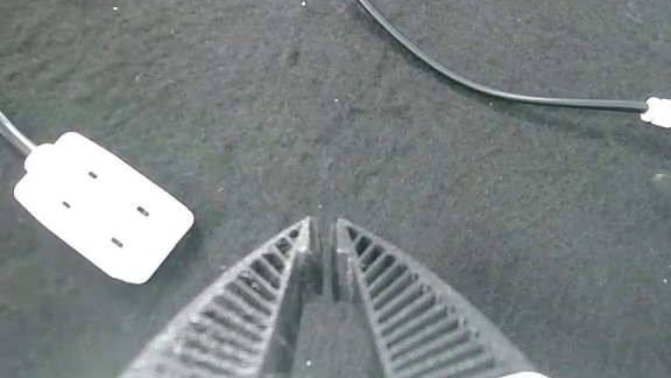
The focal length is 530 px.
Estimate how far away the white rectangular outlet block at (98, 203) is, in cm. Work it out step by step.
Real size ≈ 5.6 cm
Endpoints: (32, 154), (167, 255)
Size in the image = √((167 − 32)² + (255 − 154)²) = 169 px
Distance from the camera = focal length × real size / size in the image = 530 × 5.6 / 169 = 17.6 cm
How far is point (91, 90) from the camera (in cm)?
19.9
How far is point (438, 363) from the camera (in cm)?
8.7
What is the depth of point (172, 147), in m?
0.192
